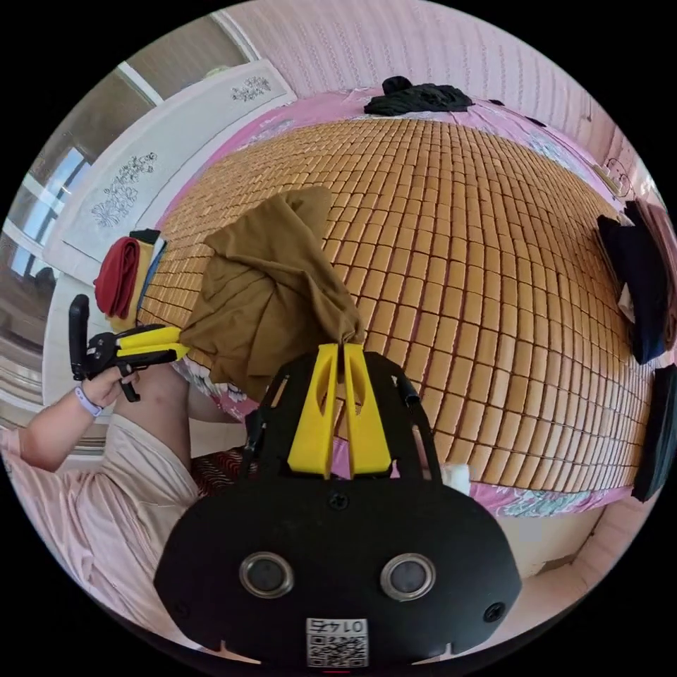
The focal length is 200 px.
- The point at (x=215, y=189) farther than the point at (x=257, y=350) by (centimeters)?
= 22.4
